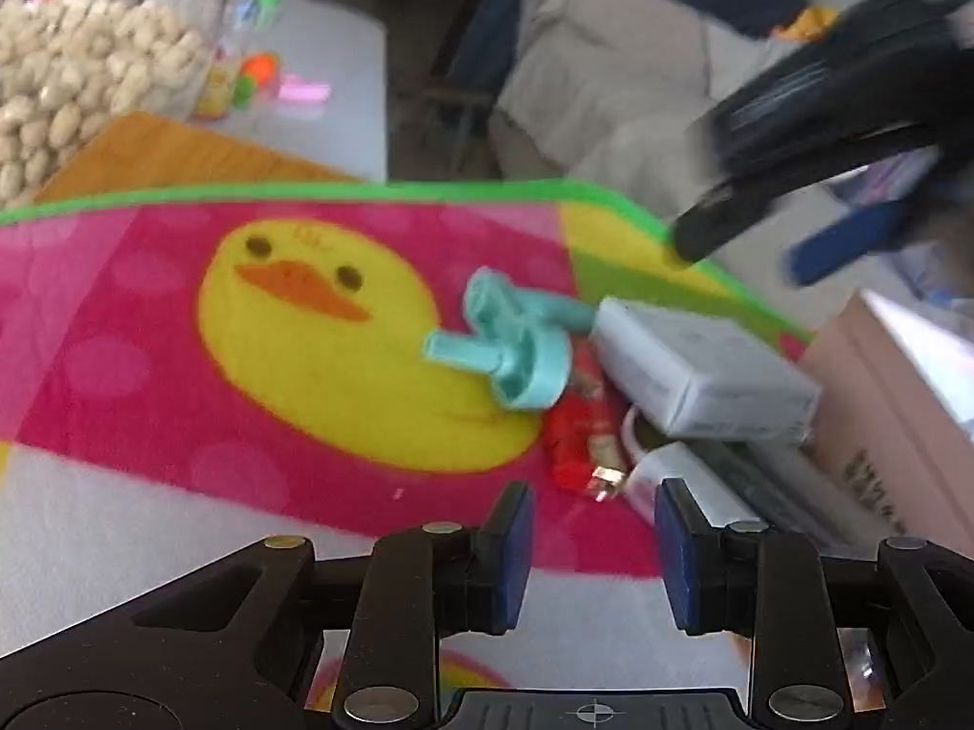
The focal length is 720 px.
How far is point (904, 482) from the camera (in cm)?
23.4
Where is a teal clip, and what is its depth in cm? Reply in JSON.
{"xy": [518, 343], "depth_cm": 22.9}
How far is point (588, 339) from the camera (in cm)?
27.9
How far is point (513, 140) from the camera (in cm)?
169.0
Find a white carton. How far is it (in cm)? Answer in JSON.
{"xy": [694, 374], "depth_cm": 23.4}
